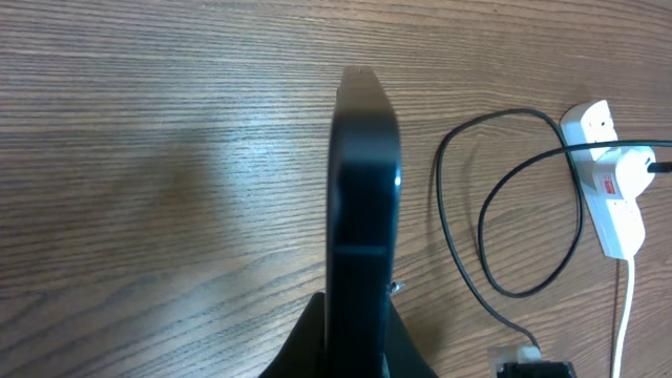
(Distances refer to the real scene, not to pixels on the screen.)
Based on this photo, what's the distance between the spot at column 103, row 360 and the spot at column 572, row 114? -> ~49.0 centimeters.
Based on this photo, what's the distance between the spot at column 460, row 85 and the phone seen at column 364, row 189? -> ~31.4 centimeters.
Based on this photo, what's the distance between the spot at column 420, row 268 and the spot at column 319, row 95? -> ~17.7 centimeters.
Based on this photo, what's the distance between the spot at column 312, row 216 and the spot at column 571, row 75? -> ~36.5 centimeters.
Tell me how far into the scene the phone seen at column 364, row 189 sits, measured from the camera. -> ~5.0 centimeters.
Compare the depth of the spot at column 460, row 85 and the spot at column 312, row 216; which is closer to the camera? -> The spot at column 312, row 216.
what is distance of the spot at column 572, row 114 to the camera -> ~38.8 centimeters.
